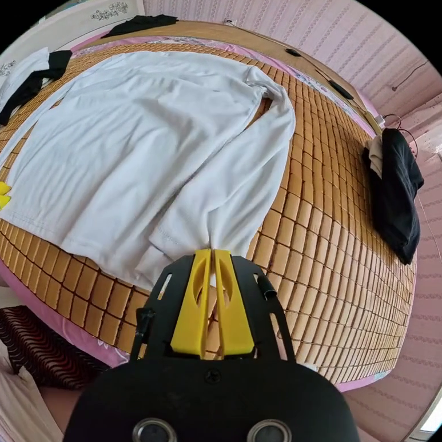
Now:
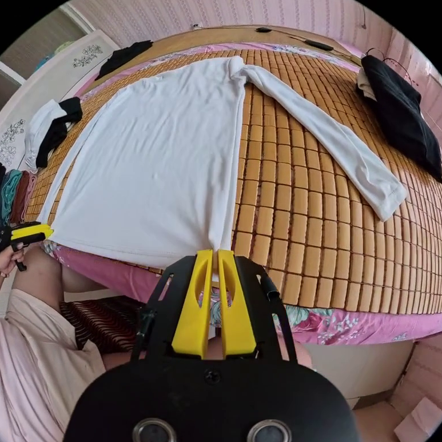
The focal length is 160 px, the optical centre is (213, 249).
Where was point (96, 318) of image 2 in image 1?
[28, 335]
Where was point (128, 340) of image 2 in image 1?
[62, 367]
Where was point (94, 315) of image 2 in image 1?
[25, 331]
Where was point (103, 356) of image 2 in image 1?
[39, 388]
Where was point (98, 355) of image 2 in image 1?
[34, 387]
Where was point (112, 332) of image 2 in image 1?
[44, 355]
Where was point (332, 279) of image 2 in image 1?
hidden
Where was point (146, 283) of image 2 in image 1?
[80, 337]
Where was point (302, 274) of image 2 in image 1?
hidden
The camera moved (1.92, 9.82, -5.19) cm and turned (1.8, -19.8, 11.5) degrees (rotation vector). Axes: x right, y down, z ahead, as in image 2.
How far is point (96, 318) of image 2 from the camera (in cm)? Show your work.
In image 1: (28, 335)
Lens distortion: too large to triangulate
Estimated depth ≈ 36.3 cm
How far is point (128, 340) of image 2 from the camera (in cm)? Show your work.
In image 1: (62, 367)
Lens distortion: too large to triangulate
Estimated depth ≈ 34.3 cm
